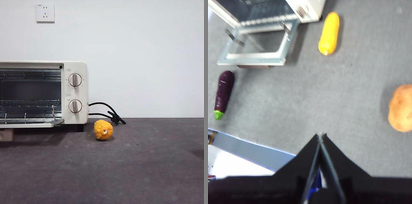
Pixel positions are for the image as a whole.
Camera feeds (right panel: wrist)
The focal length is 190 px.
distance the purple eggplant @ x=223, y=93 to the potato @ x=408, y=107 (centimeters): 55.0
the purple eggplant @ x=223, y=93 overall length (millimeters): 166
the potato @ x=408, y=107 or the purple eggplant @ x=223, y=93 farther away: purple eggplant
